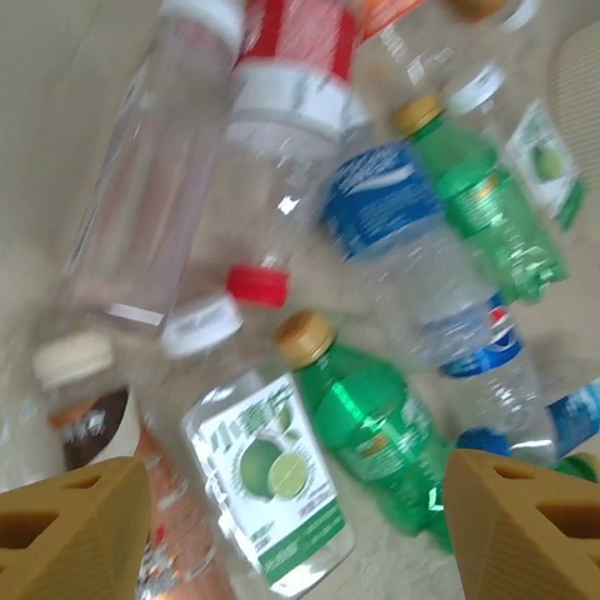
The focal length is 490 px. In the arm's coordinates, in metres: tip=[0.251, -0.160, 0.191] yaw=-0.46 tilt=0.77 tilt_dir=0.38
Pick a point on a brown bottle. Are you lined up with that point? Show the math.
Brown bottle: pixel (100, 400)
Where the gripper would land if lowered straight down: (117, 397)
Gap right in the image ≈ -0.008 m
Gap up in the image ≈ 0.000 m
Image right, in the arm's axes = (cos(yaw), sin(yaw)) = (cos(-0.46), sin(-0.46)) = (0.896, -0.444)
Image up, in the arm's axes = (-sin(yaw), cos(yaw)) = (0.444, 0.896)
Move = gap right · image right + gap up · image up = -0.008 · (0.896, -0.444) + 0.000 · (0.444, 0.896) = (-0.007, 0.004) m
Goal = tip + move = (0.251, -0.160) + (-0.007, 0.004) = (0.244, -0.156) m
Length of the move = √((-0.007)² + 0.004²) = 0.008 m
Lined up (within 0.02 m)? 0.008 < 0.02, so yes
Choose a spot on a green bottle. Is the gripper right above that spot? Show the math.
Green bottle: pixel (375, 431)
Where the gripper would land if lowered straight down: (117, 397)
Gap right in the image ≈ 0.125 m
Gap up in the image ≈ -0.022 m
Image right, in the arm's axes = (cos(yaw), sin(yaw)) = (cos(-0.46), sin(-0.46)) = (0.896, -0.444)
Image up, in the arm's axes = (-sin(yaw), cos(yaw)) = (0.444, 0.896)
Move = gap right · image right + gap up · image up = 0.125 · (0.896, -0.444) + (-0.022) · (0.444, 0.896) = (0.102, -0.075) m
Goal = tip + move = (0.251, -0.160) + (0.102, -0.075) = (0.353, -0.235) m
Length of the move = √(0.102² + (-0.075)²) = 0.127 m
Lined up (within 0.02 m)? 0.127 ≥ 0.02, so no
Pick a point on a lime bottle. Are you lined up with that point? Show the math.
Lime bottle: pixel (269, 481)
Where the gripper would land if lowered straight down: (117, 397)
Gap right in the image ≈ 0.072 m
Gap up in the image ≈ -0.044 m
Image right, in the arm's axes = (cos(yaw), sin(yaw)) = (cos(-0.46), sin(-0.46)) = (0.896, -0.444)
Image up, in the arm's axes = (-sin(yaw), cos(yaw)) = (0.444, 0.896)
Move = gap right · image right + gap up · image up = 0.072 · (0.896, -0.444) + (-0.044) · (0.444, 0.896) = (0.045, -0.071) m
Goal = tip + move = (0.251, -0.160) + (0.045, -0.071) = (0.296, -0.231) m
Length of the move = √(0.045² + (-0.071)²) = 0.084 m
Lined up (within 0.02 m)? 0.084 ≥ 0.02, so no
